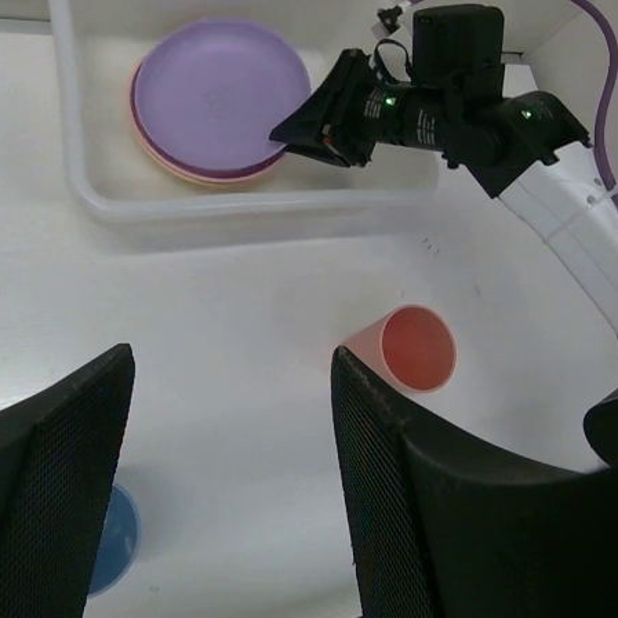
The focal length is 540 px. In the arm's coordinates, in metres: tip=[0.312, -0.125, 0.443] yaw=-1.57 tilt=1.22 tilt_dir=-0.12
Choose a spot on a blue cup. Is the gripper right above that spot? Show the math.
Blue cup: pixel (120, 535)
Where the gripper would land: (106, 434)
Gap right in the picture ≈ 0.010 m
Gap up in the picture ≈ -0.083 m
Picture right, in the arm's axes = (cos(yaw), sin(yaw)) = (cos(-1.57), sin(-1.57)) = (0.001, -1.000)
Picture up, in the arm's axes = (-sin(yaw), cos(yaw)) = (1.000, 0.001)
Move = gap right × picture right + gap up × picture up = 0.010 × (0.001, -1.000) + (-0.083) × (1.000, 0.001) = (-0.083, -0.010) m
Goal = tip + move = (0.312, -0.125) + (-0.083, -0.010) = (0.229, -0.135) m
Length of the move = √((-0.083)² + (-0.010)²) = 0.084 m
Lined up (within 0.02 m)? 0.084 ≥ 0.02, so no
